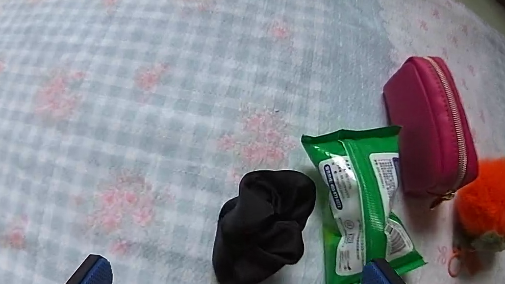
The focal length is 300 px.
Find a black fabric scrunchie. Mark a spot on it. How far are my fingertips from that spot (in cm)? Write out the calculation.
Where the fingertips would meet: pixel (238, 252), depth ≈ 13.1 cm
Black fabric scrunchie: pixel (261, 226), depth ≈ 15.8 cm
Forward = object depth - fingertip depth = 15.8 - 13.1 = 2.7 cm
Right of the fingertips ≈ 1.2 cm
Down from the fingertips ≈ -0.7 cm
Total distance = sqrt(forward^2 + right^2 + down^2) = sqrt(2.7^2 + 1.2^2 + (-0.7)^2) = 3.0 cm
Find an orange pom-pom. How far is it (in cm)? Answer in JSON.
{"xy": [497, 202], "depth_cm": 16.6}
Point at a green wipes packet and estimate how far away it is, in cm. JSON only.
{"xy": [356, 164], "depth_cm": 18.1}
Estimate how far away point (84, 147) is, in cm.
20.1
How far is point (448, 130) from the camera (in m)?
0.163
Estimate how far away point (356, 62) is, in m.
0.241
